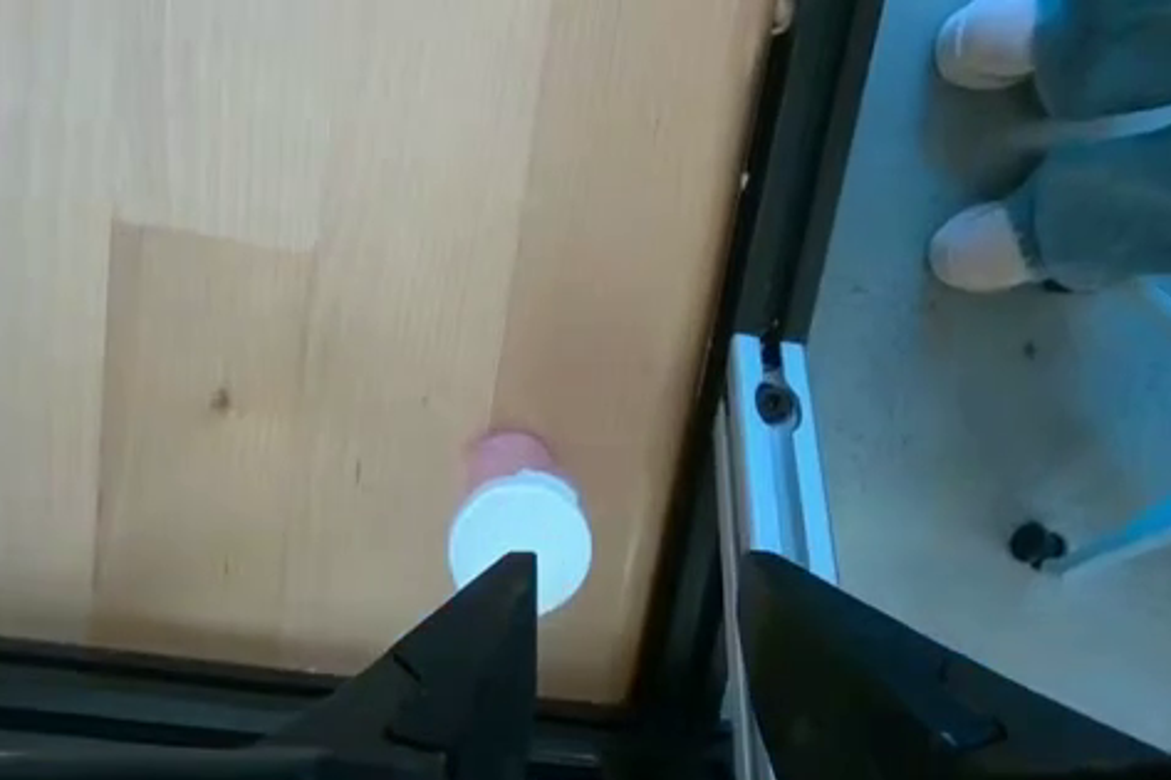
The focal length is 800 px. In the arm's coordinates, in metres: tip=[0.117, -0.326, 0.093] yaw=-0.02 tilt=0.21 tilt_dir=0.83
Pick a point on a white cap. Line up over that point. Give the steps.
White cap: pixel (521, 516)
Going straight down, the gripper lands at: (583, 515)
Offset right in the picture ≈ -0.012 m
Offset up in the picture ≈ 0.001 m
Picture right, in the arm's axes = (cos(yaw), sin(yaw)) = (cos(-0.02), sin(-0.02)) = (1.000, -0.020)
Picture up, in the arm's axes = (-sin(yaw), cos(yaw)) = (0.020, 1.000)
Move = offset right × picture right + offset up × picture up = -0.012 × (1.000, -0.020) + 0.001 × (0.020, 1.000) = (-0.012, 0.001) m
New position = tip + move = (0.117, -0.326) + (-0.012, 0.001) = (0.105, -0.325) m
Length of the move = √((-0.012)² + 0.001²) = 0.012 m
Already lined up (within 0.02 m)? 0.012 < 0.02, so yes
